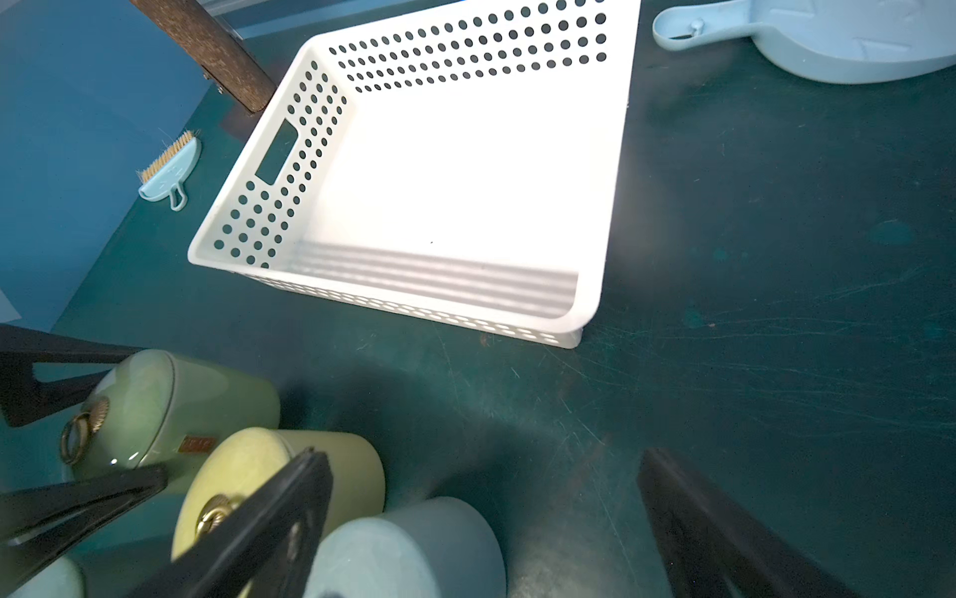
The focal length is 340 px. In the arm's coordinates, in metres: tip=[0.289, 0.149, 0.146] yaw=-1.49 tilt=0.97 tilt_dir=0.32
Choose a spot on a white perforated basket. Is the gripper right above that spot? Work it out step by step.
White perforated basket: at (433, 208)
Spot straight below the gripper: (558, 473)
Error right in the picture: about -0.097 m
Error up in the picture: about 0.211 m
Picture right, in the arm's axes = (cos(yaw), sin(yaw)) = (cos(-1.49), sin(-1.49)) = (0.081, -0.997)
Picture up, in the arm's axes = (-sin(yaw), cos(yaw)) = (0.997, 0.081)
Move = error right * picture right + error up * picture up = -0.097 * (0.081, -0.997) + 0.211 * (0.997, 0.081) = (0.203, 0.114) m
Target = tip + move = (0.289, 0.149) + (0.203, 0.114) = (0.492, 0.263) m
Distance to move = sqrt(0.203^2 + 0.114^2) = 0.233 m
Lined up (within 0.02 m)? 0.233 >= 0.02, so no
